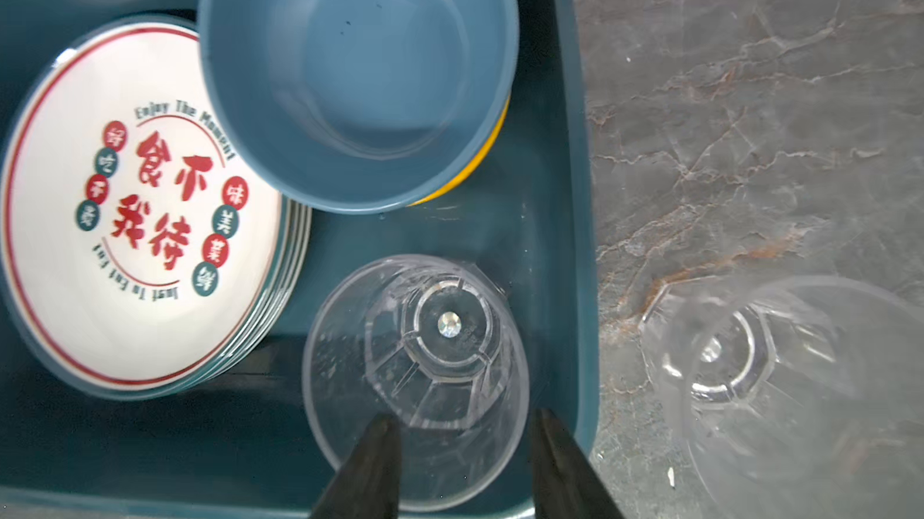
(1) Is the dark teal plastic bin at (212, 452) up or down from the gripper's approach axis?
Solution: down
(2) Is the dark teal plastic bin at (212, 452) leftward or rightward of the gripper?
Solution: left
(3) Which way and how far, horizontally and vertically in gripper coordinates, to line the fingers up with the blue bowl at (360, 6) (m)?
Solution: left 0.043 meters / up 0.082 meters
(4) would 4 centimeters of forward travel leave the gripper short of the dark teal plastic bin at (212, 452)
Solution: yep
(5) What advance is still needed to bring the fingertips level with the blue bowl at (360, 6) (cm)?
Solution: 13.1 centimeters
